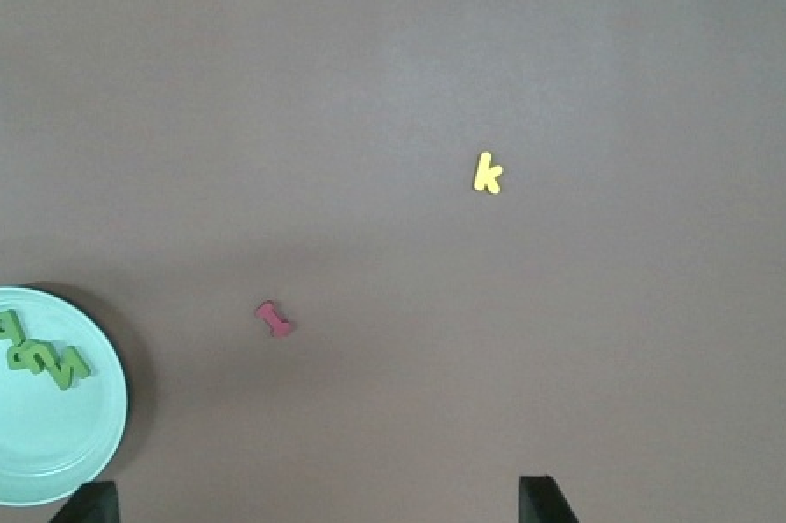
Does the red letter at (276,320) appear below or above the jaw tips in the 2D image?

above

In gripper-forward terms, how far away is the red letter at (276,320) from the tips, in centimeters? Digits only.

43.7

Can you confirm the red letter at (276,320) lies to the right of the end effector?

no

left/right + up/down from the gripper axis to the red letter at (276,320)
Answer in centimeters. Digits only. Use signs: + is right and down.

-6.4, 6.1

